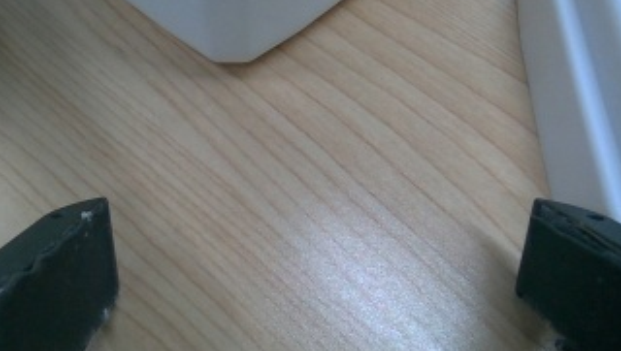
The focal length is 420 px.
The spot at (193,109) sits 11.9 cm from the camera.
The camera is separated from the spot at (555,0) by 12.2 cm.
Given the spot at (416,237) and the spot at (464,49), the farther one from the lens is the spot at (464,49).
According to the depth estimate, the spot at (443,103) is 12.5 cm from the camera.
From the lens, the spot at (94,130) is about 11.4 cm away.
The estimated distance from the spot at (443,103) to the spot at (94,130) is 9.9 cm.
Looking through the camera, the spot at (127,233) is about 10.0 cm away.
